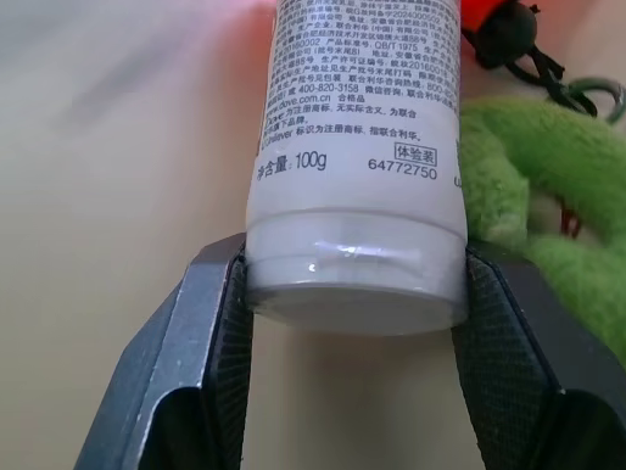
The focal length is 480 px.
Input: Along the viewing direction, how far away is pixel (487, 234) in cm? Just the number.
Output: 9.4
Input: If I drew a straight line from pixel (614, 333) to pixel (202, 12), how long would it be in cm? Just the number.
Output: 17.3
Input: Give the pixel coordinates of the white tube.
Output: (361, 96)
